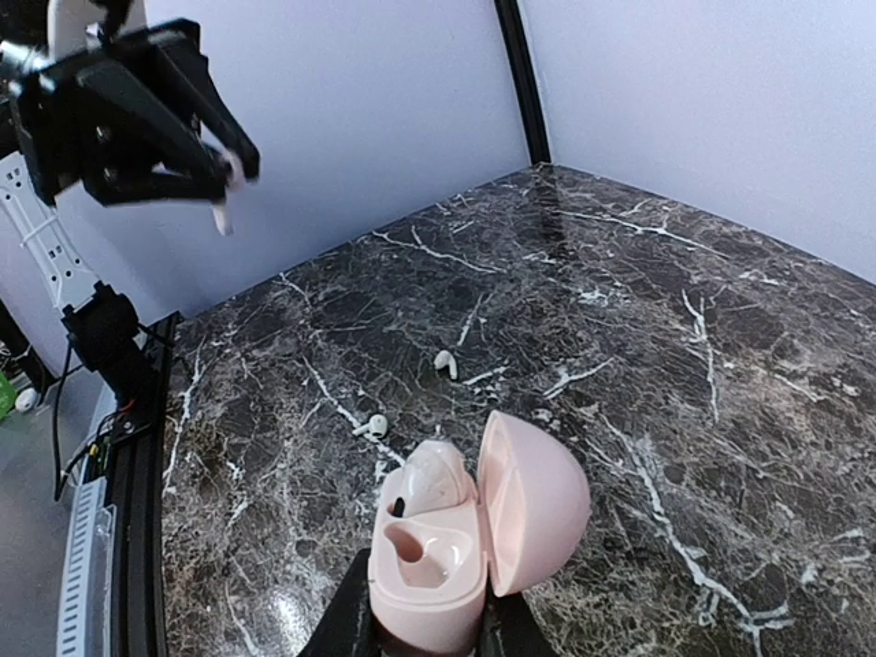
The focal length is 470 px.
The white earbud near (x=435, y=482) — how wide is it in reality? Measure in cm.
1.3 cm wide.
